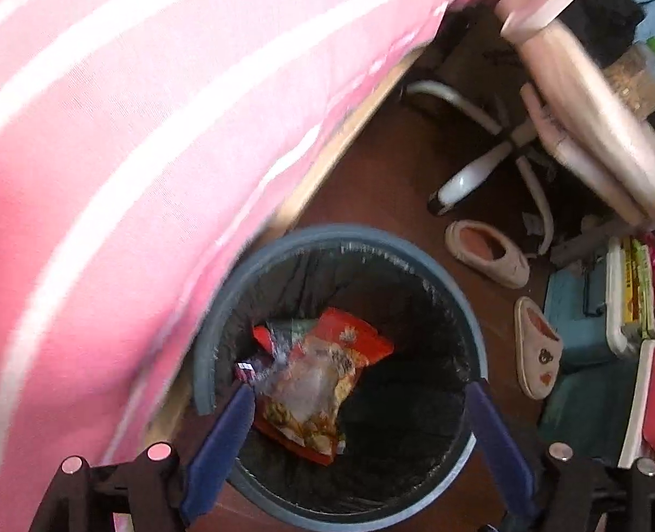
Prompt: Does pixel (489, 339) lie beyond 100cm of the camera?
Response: No.

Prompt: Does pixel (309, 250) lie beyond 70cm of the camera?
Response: No.

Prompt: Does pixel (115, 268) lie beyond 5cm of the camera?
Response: Yes.

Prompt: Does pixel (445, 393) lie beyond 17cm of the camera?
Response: Yes.

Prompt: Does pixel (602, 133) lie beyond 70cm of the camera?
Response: No.

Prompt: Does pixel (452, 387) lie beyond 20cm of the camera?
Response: Yes.

